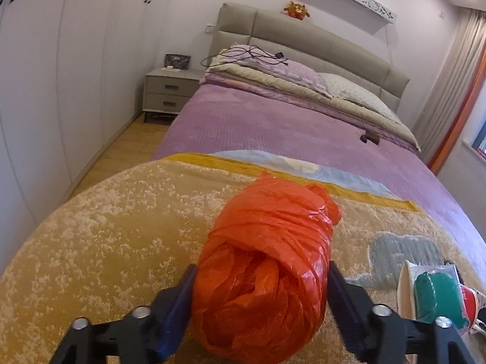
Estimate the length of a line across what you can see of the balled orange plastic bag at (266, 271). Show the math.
Physical span: about 6.0 cm
Endpoints: (199, 258), (326, 283)
Span in the image = sqrt((326 - 199)^2 + (283 - 258)^2) = 129 px
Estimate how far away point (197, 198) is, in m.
0.178
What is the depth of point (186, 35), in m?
1.475
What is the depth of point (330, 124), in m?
1.180
